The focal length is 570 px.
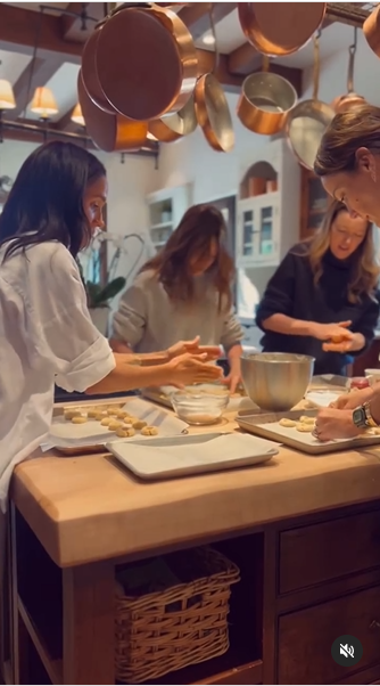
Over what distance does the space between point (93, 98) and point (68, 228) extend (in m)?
0.48

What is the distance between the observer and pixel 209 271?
2.06 m

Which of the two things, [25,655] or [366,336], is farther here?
[366,336]

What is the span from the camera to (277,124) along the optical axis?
1901 mm

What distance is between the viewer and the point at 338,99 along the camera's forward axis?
197 cm

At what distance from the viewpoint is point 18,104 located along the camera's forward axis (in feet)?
16.0

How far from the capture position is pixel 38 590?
118 cm

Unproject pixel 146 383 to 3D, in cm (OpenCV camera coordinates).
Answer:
(-9, 8, 117)

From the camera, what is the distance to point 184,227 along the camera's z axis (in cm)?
201

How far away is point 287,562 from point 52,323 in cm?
58

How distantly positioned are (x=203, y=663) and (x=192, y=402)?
0.51 meters

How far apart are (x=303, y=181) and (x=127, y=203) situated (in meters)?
2.87

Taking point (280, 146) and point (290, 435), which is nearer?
point (290, 435)

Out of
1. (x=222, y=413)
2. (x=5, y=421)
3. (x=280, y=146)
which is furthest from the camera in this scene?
(x=280, y=146)

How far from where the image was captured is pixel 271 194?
13.2 feet

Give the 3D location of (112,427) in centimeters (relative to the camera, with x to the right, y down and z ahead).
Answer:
(-16, 17, 118)

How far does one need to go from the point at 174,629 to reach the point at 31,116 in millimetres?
5789

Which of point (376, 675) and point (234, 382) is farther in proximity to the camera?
point (234, 382)

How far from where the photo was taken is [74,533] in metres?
0.73

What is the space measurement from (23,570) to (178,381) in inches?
19.6

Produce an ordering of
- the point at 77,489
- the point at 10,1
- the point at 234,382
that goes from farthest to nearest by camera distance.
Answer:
the point at 10,1
the point at 234,382
the point at 77,489

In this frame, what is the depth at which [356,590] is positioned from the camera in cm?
107

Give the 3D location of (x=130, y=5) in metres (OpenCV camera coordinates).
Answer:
(-0.13, -0.73, 1.24)
